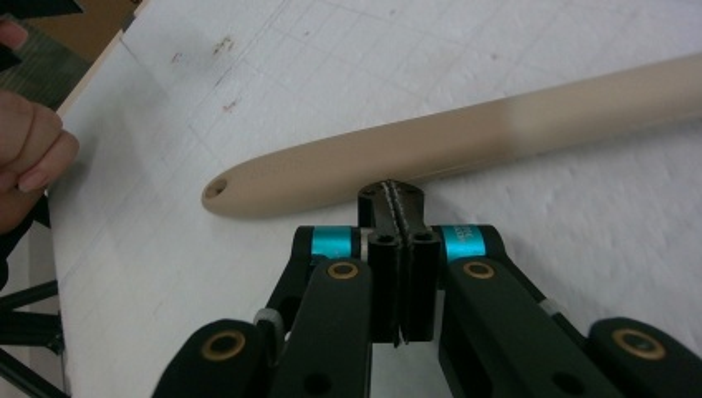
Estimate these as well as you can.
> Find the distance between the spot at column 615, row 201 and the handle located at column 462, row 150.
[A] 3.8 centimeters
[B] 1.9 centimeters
A
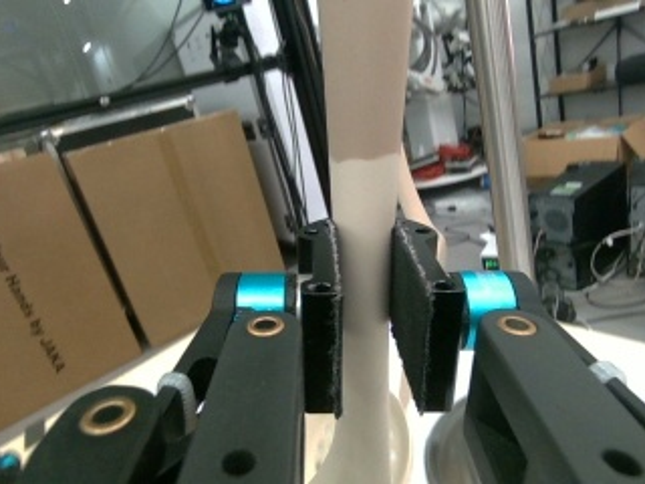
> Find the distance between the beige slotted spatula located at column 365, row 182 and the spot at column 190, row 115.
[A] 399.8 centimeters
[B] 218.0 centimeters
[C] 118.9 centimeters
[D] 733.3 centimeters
B
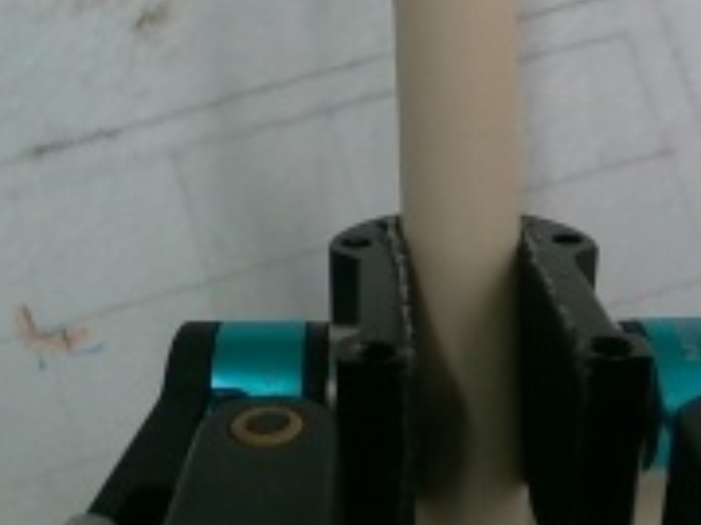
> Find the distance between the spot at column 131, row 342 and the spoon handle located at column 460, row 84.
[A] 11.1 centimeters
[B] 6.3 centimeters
B
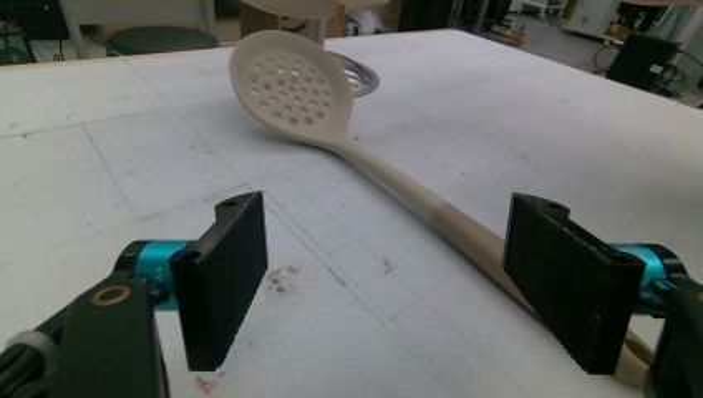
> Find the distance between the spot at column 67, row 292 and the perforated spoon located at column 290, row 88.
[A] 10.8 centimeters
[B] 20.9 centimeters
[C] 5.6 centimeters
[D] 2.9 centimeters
B
